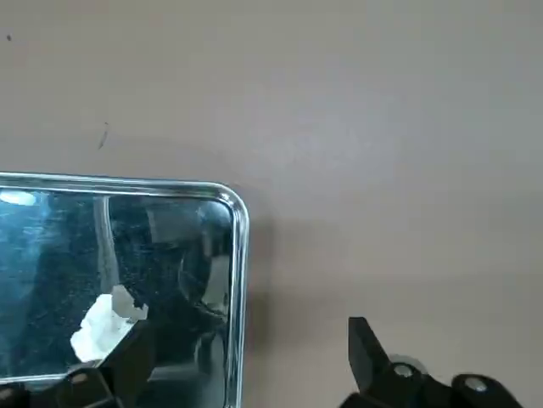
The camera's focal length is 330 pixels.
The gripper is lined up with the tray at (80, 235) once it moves 135 mm to the left and 22 mm up.
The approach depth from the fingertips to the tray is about 90 mm.
